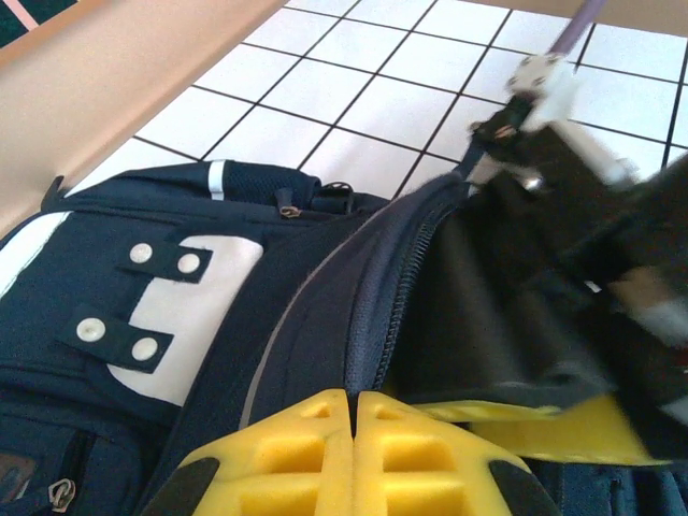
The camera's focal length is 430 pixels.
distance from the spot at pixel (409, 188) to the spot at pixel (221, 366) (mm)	241
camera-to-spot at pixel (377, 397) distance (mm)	87
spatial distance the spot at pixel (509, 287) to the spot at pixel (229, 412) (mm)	142
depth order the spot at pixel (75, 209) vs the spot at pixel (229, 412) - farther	spot at pixel (75, 209)
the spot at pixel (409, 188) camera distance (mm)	385
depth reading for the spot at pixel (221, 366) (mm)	214
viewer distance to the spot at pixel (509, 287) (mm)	106
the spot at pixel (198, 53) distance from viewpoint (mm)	542
